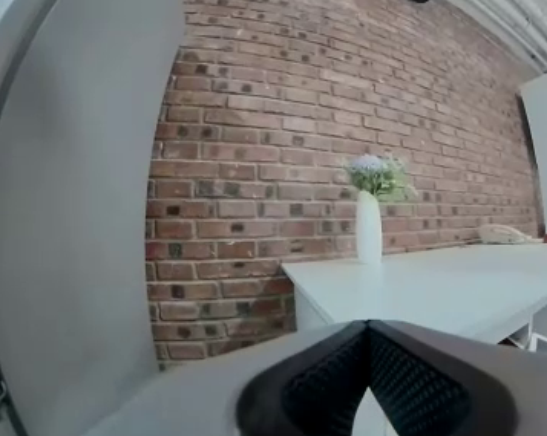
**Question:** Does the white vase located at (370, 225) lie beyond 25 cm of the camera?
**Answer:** Yes.

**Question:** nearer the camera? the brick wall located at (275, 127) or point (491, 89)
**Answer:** The brick wall located at (275, 127).

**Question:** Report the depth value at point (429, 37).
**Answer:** About 92.1 cm.

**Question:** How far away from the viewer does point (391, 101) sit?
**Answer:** About 84.0 cm.

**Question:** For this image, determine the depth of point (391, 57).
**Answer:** About 86.3 cm.

